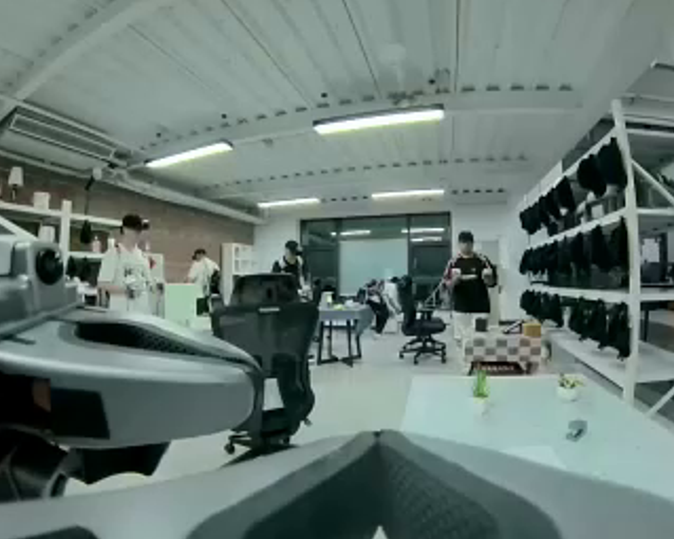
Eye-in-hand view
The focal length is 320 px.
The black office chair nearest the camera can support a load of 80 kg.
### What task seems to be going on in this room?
Several people in caps seem to be working at separate stations, but their exact task isn't clear.

### please estimate depth for the spot at (577, 428)
Write numbers in words.
Fifty-five centimetres

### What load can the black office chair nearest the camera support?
It can support a load of 80 kg.

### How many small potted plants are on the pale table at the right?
Two plants

### Let me know whether pixel (100, 115) is farther from the camera than 200 centimetres.
Yes

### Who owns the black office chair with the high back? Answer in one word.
Unknown

